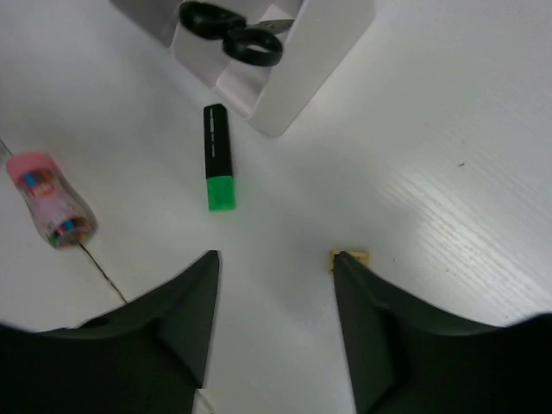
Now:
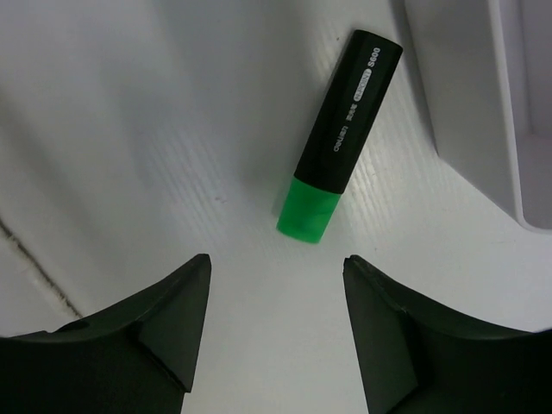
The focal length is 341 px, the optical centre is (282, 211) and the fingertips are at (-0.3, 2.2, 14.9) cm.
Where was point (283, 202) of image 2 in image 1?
[207, 195]
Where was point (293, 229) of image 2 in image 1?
[217, 205]
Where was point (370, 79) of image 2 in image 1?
[214, 121]
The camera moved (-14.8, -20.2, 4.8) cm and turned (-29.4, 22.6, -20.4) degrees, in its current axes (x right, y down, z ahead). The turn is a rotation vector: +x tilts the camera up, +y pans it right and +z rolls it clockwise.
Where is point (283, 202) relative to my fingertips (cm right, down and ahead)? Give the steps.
Same point in image 1: (207, 195)
Lens distortion: small
With the camera's turn undone = (207, 195) rotated by (29.4, -22.6, 20.4) degrees = (61, -100)
Shift in y = -100 - 202 = -302 px
Pixels from centre = -100 - 211 = -311 px
Depth = (focal length * move down - pixels from centre * move ahead) / shift = (341 * (-20.2) - (-311) * 4.8) / (-302) = (-6888.2 - (-1492.8)) / (-302) = -5395.4 / (-302) = 17.9 cm
Right of the camera = (x - centre x) * depth / focal length = (283 - 282) * 17.9 / 341 = 0.1 cm
Down from the camera = (y - centre y) * depth / focal length = (202 - 211) * 17.9 / 341 = -0.5 cm
From the fingertips = (right, down, depth) - fingertips = (0.1, -0.5, 17.9) - (-0.3, 2.2, 14.9) = (0.4, -2.7, 3.0) cm
If I closed now, would that point be between the fingertips? no
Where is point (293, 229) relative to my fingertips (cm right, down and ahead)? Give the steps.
Same point in image 1: (217, 205)
Lens distortion: small
With the camera's turn undone = (217, 205) rotated by (29.4, -22.6, 20.4) degrees = (75, -75)
Shift in y = -75 - 229 = -304 px
Pixels from centre = -75 - 211 = -286 px
Depth = (focal length * move down - pixels from centre * move ahead) / shift = (341 * (-20.2) - (-286) * 4.8) / (-304) = (-6888.2 - (-1372.8)) / (-304) = -5515.4 / (-304) = 18.1 cm
Right of the camera = (x - centre x) * depth / focal length = (293 - 282) * 18.1 / 341 = 0.6 cm
Down from the camera = (y - centre y) * depth / focal length = (229 - 211) * 18.1 / 341 = 1.0 cm
From the fingertips = (right, down, depth) - fingertips = (0.6, 1.0, 18.1) - (-0.3, 2.2, 14.9) = (0.9, -1.2, 3.2) cm
If I closed now, would that point be between the fingertips? no
